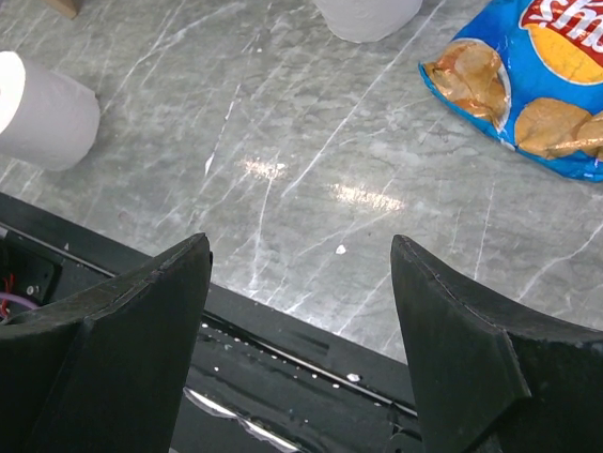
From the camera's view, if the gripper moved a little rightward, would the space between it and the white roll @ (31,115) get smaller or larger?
larger
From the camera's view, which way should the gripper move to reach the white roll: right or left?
left
